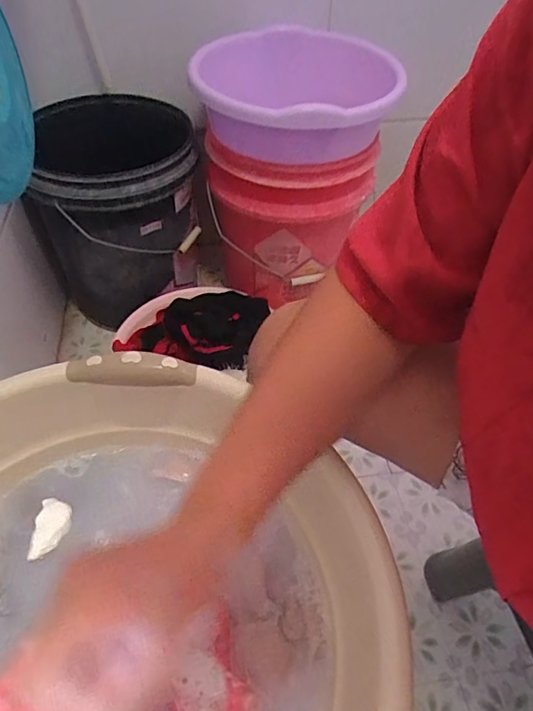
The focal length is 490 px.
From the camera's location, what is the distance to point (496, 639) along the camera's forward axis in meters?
0.701

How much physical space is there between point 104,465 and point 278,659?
24.0 centimetres

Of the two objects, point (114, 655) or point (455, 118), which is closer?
point (114, 655)

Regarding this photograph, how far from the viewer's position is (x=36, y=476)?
48.3cm

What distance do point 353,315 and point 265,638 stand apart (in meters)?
0.268

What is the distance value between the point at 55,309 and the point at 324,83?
69.1 centimetres

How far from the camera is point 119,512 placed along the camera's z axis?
473 mm

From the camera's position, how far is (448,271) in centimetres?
28.0

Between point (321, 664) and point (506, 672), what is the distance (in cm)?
45.4

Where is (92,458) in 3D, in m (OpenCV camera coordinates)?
(-0.176, 0.104, 0.497)

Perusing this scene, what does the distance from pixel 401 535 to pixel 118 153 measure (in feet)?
3.113

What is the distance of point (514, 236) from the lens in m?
0.231

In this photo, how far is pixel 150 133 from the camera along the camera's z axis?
1075 mm

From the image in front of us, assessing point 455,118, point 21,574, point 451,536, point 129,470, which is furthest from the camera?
point 451,536

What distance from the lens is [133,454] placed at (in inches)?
19.83

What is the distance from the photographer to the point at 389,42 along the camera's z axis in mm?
958

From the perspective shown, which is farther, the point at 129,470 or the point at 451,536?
the point at 451,536

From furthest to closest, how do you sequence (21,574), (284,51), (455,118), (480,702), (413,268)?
1. (284,51)
2. (480,702)
3. (21,574)
4. (413,268)
5. (455,118)

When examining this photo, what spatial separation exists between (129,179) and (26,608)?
63.1 centimetres

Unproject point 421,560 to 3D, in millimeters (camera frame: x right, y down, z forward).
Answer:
(243, 321, 771)

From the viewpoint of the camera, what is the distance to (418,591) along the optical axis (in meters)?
0.743

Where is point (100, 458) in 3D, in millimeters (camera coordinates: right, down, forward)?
(-168, 104, 499)

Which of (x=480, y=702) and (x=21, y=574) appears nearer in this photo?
(x=21, y=574)
